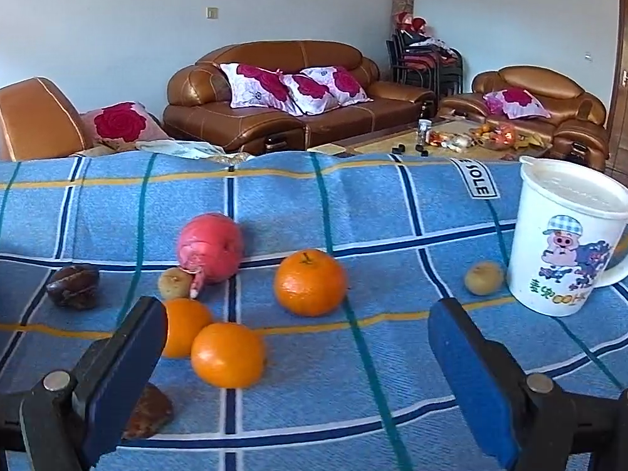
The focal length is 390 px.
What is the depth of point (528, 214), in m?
0.239
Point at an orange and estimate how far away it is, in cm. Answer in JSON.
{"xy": [230, 352], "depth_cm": 18.5}
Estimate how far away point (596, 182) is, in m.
0.243
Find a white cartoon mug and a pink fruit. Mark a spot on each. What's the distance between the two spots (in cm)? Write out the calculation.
White cartoon mug: pixel (575, 214), depth ~ 19.9 cm
Pink fruit: pixel (209, 248), depth ~ 26.2 cm
Difference across the image ~ 23.9 cm
Depth difference = 26.2 - 19.9 = 6.3 cm
Straight-line distance = sqrt(difference across the image**2 + depth difference**2) = sqrt(23.9**2 + 6.3**2) = 24.7 cm
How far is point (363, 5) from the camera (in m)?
3.704
